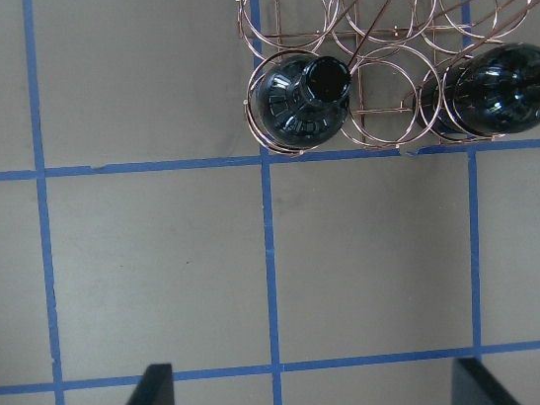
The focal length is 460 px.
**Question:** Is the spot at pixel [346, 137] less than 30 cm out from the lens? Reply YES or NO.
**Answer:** NO

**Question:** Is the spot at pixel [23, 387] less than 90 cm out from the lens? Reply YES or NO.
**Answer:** YES

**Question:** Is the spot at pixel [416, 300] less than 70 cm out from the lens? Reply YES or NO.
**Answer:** YES

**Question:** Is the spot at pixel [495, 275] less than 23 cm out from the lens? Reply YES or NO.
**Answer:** NO

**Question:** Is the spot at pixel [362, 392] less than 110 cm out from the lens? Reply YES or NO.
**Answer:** YES

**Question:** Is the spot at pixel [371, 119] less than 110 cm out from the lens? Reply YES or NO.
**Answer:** YES

